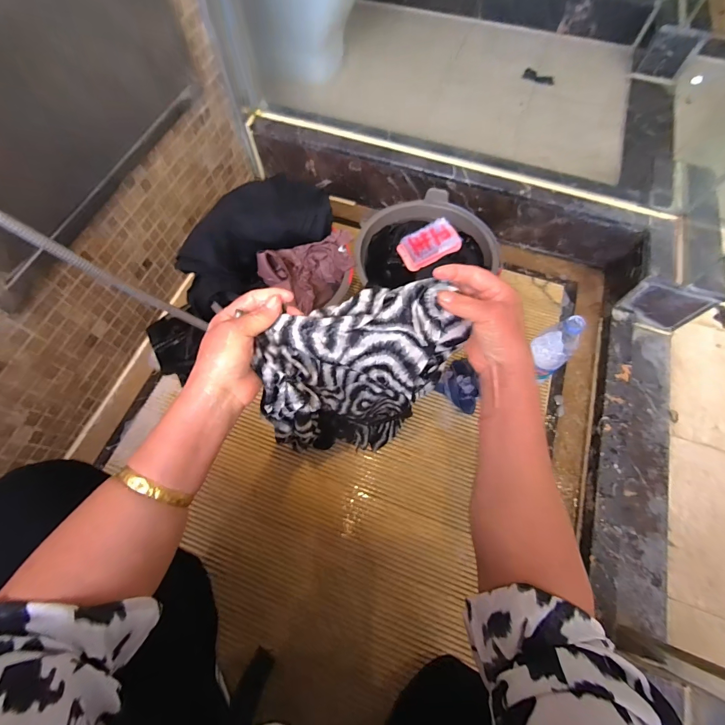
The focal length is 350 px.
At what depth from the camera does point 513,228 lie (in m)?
0.849

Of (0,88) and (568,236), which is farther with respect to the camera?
(568,236)

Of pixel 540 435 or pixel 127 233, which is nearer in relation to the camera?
pixel 540 435

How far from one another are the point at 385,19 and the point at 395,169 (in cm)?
89.6

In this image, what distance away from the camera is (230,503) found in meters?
0.646

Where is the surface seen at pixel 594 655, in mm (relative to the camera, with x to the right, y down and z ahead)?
(169, 214, 253)

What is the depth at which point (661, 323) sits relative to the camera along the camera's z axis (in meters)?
0.771

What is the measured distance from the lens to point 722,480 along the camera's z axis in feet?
2.180

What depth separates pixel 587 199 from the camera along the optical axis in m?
0.765

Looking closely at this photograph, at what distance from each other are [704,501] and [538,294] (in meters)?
0.512

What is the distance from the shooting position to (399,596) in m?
0.589

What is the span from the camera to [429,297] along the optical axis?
36.0 centimetres

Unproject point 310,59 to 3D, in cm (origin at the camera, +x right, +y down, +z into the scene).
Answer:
(-15.7, -91.0, 104.2)

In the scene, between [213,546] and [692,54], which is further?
[692,54]

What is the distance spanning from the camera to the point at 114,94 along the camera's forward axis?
57.1cm

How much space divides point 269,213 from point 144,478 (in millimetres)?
504

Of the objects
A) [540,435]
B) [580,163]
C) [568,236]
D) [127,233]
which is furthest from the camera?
[580,163]

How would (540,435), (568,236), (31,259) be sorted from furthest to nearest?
(568,236) > (31,259) > (540,435)

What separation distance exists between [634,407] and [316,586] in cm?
72.4

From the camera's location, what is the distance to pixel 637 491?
662mm

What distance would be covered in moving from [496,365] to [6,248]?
2.222ft

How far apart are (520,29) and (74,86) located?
1514mm

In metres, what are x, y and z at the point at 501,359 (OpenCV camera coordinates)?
(0.135, -0.003, 0.336)
